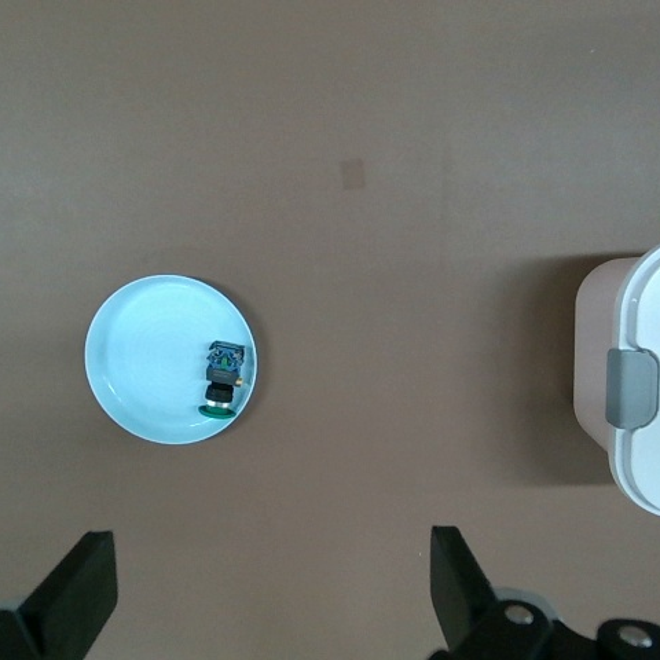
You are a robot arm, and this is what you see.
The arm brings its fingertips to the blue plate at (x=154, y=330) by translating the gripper 15.8 centimetres left, 3.2 centimetres up and 41.5 centimetres forward.
